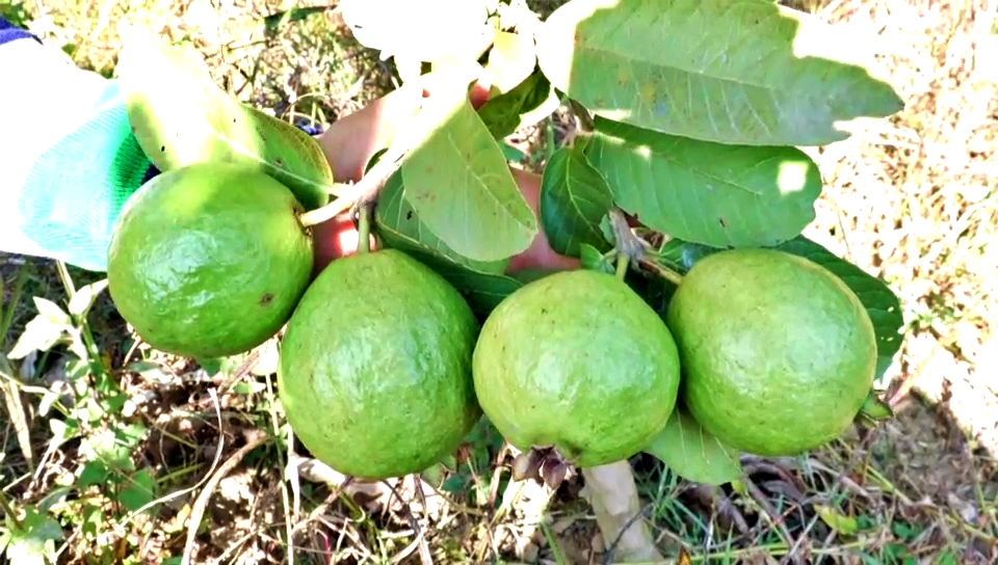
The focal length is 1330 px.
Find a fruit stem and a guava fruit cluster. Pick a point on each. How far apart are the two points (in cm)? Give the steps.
Fruit stem: pixel (358, 190), depth ≈ 50.2 cm
Guava fruit cluster: pixel (503, 365), depth ≈ 45.7 cm
Difference across the image ≈ 8.3 cm
Depth difference = 50.2 - 45.7 = 4.5 cm
Distance = sqrt(difference across the image^2 + depth difference^2) = sqrt(8.3^2 + 4.5^2) = 9.4 cm
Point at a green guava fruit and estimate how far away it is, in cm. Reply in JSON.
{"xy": [379, 366], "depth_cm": 46.4}
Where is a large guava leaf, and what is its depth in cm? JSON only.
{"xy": [833, 263], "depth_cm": 53.0}
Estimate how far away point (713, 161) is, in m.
0.505
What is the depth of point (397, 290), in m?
0.479
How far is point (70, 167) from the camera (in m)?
0.674
